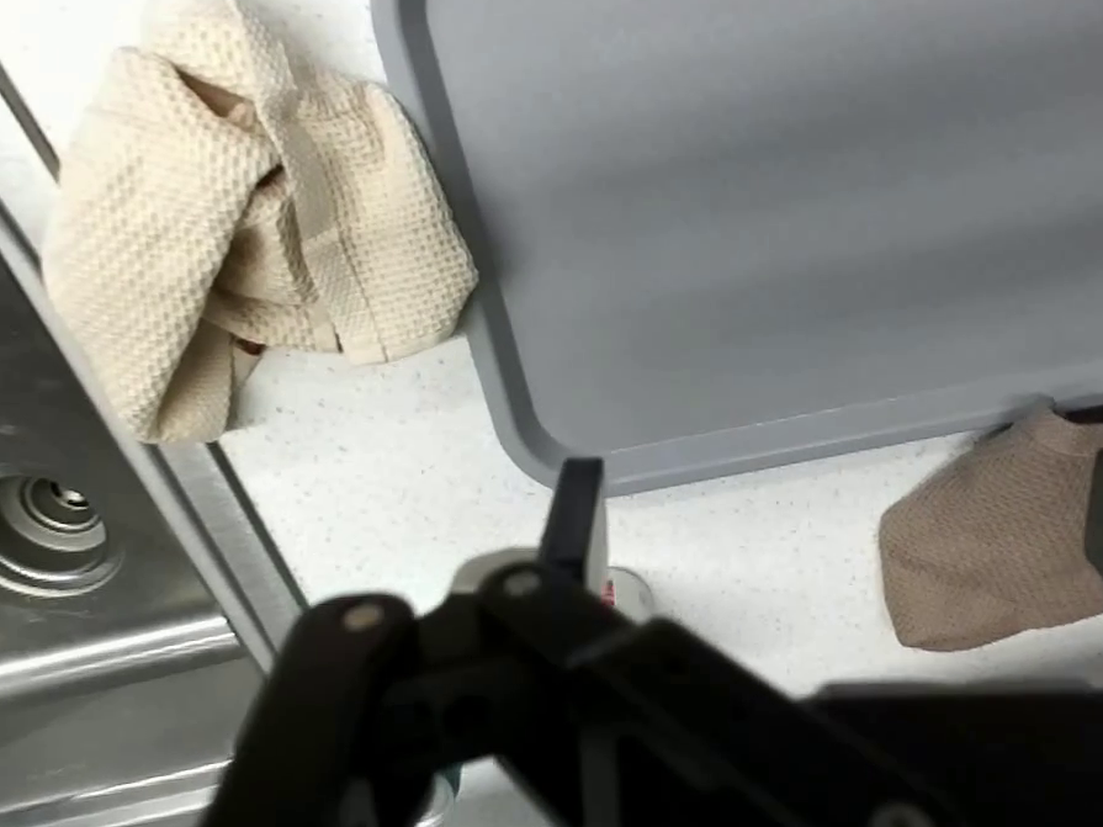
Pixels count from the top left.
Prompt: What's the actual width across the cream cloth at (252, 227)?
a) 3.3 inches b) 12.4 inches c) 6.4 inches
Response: c)

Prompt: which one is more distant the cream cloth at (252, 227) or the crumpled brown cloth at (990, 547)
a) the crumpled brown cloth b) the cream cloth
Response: a)

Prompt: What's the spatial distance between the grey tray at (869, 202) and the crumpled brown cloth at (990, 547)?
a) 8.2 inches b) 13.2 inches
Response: a)

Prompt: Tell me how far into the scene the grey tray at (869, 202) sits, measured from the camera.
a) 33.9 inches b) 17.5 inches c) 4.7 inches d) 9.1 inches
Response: b)

